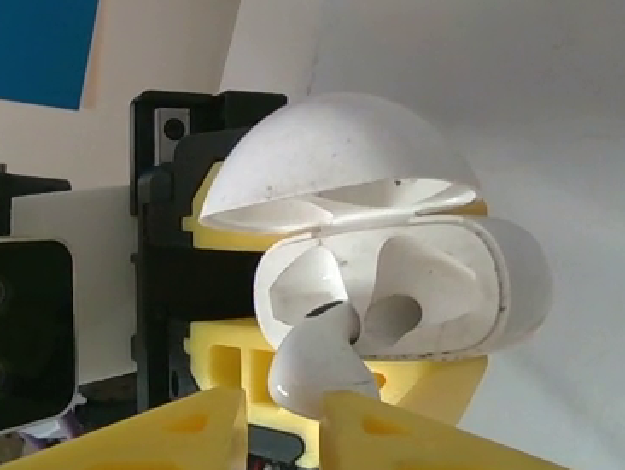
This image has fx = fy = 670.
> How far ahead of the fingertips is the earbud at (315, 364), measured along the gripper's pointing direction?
6 mm
